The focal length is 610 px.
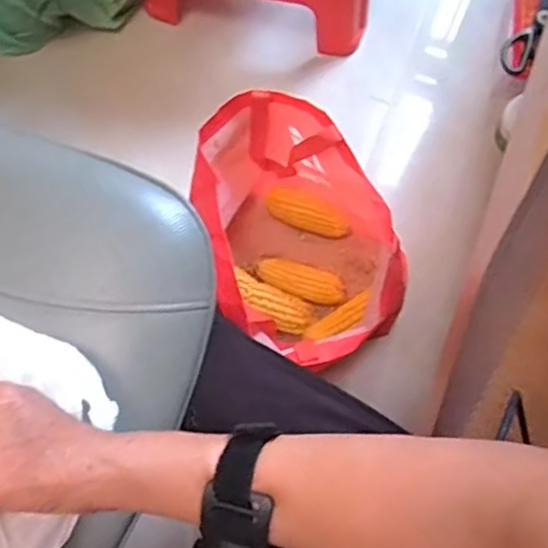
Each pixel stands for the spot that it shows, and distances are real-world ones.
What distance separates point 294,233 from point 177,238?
1.560ft

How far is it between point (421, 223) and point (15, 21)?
2.324 feet

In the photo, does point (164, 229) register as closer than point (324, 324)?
Yes

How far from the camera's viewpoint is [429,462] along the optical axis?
274 mm

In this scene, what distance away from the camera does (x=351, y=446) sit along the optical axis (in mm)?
292

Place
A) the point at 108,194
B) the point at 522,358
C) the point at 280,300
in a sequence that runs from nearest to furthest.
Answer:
the point at 108,194 → the point at 522,358 → the point at 280,300

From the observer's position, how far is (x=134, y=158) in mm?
936

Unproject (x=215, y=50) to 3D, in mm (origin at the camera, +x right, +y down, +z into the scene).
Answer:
(-97, -372, 1013)

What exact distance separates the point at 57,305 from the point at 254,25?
0.718 metres

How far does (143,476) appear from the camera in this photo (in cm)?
30.8

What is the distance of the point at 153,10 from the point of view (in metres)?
0.986

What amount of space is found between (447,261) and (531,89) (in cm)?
34.8

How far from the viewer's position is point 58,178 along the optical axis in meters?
0.443

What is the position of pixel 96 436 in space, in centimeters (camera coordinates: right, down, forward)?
(-9.4, 8.6, 32.7)

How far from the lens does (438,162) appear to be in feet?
3.059

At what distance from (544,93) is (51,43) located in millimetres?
726

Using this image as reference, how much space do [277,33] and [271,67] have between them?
0.053 m

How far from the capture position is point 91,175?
1.467ft

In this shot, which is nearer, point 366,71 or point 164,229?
point 164,229

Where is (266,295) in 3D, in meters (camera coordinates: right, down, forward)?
(-0.010, 0.029, 0.838)

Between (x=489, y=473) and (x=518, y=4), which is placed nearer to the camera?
(x=489, y=473)

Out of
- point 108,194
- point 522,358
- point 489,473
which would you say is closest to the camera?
point 489,473

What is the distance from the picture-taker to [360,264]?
0.897 m
